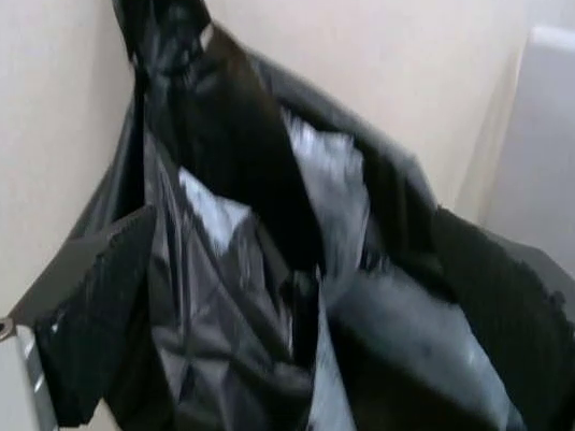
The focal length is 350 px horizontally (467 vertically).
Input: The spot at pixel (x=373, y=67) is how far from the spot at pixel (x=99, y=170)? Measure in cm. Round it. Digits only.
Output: 33
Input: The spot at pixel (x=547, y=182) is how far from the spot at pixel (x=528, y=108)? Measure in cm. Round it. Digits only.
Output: 11
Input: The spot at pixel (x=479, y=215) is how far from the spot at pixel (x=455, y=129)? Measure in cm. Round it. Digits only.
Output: 26
